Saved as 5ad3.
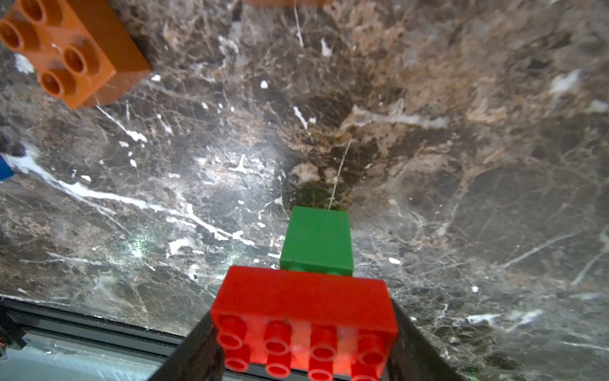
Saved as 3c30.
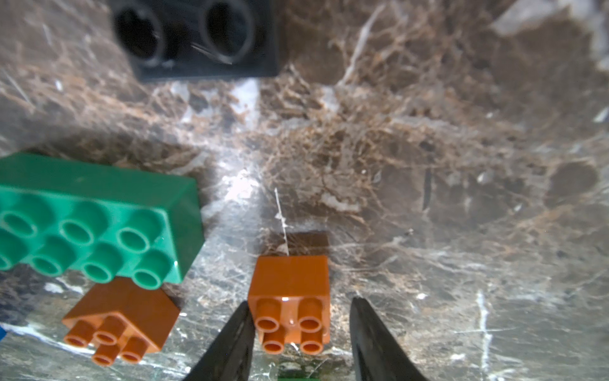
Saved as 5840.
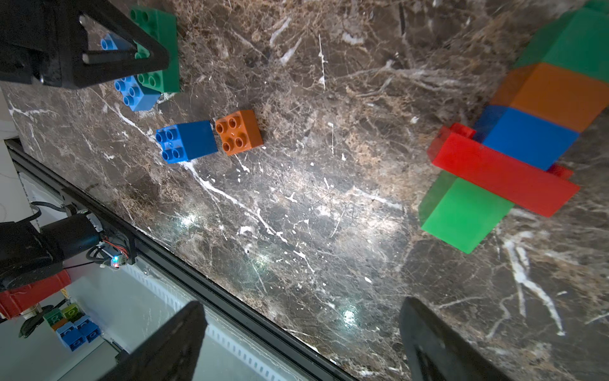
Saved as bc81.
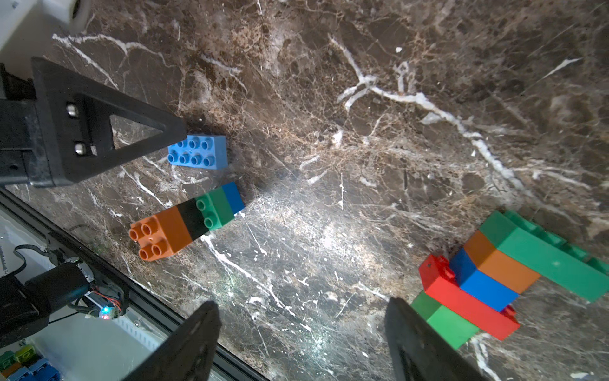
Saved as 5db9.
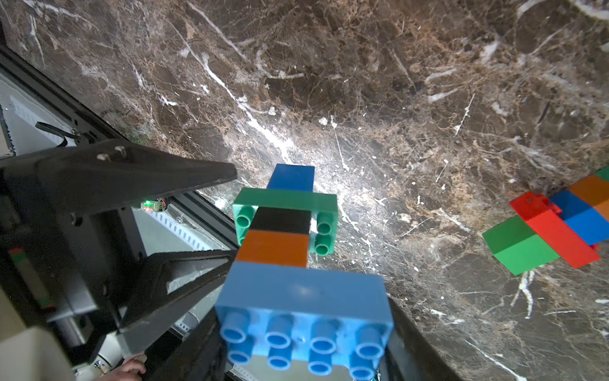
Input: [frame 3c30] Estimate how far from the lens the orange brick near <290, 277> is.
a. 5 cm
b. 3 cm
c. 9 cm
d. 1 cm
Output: c.
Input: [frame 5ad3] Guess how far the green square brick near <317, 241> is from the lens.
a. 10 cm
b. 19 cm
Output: a.
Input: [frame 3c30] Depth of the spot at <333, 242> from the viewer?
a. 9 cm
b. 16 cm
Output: a.
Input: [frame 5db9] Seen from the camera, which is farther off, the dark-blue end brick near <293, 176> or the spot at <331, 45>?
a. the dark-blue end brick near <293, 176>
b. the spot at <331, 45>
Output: b.
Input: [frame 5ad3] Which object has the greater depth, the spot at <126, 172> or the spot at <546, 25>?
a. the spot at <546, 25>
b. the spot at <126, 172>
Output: b.
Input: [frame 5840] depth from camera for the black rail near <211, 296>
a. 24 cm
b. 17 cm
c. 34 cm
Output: c.
